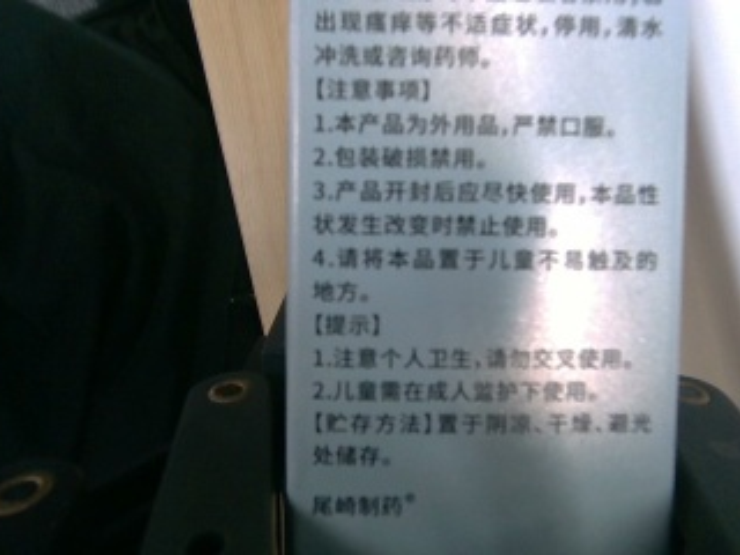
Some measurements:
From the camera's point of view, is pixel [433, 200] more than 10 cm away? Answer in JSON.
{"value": false}
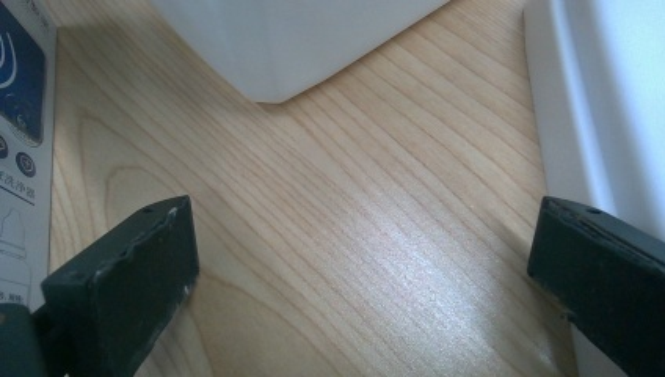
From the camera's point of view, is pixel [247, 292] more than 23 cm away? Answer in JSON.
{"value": false}
